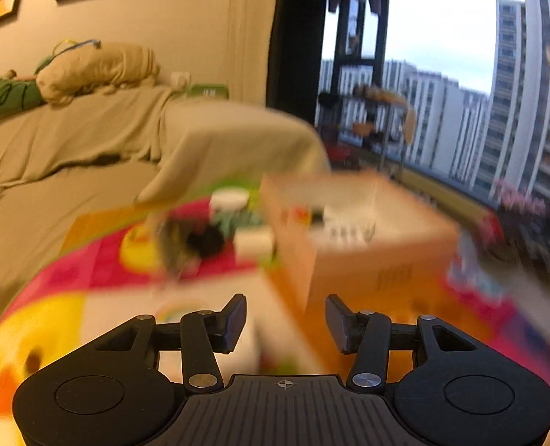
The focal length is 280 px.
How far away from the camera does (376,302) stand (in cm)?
26.2

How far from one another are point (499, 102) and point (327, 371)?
2.352 metres

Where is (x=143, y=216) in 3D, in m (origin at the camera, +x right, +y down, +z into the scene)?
(-0.200, -0.011, 0.393)

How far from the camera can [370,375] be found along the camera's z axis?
2.37 inches

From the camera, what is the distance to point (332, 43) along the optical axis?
2568 millimetres

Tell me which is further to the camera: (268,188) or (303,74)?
(303,74)

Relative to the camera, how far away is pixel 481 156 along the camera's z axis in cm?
175.5

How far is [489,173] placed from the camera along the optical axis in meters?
1.720

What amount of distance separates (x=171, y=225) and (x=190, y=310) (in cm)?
11.4

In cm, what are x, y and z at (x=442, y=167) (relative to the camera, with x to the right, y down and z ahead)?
(145.7, -49.6, 208.9)

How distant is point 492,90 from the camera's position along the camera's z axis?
1.479 metres

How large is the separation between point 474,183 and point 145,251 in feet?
7.876

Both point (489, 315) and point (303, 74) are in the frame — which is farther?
point (303, 74)

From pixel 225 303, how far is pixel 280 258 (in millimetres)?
92

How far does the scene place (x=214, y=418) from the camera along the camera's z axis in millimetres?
46

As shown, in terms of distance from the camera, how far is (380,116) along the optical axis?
2.156 m

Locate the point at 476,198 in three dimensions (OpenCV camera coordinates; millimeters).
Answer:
(1588, -213, 1783)

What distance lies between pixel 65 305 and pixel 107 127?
828mm

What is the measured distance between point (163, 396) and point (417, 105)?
2.677m

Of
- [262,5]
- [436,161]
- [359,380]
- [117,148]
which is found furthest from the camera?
[436,161]

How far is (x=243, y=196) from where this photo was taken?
374 mm

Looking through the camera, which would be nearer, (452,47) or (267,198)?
(267,198)

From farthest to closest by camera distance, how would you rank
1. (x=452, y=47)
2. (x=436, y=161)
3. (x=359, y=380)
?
(x=436, y=161), (x=452, y=47), (x=359, y=380)
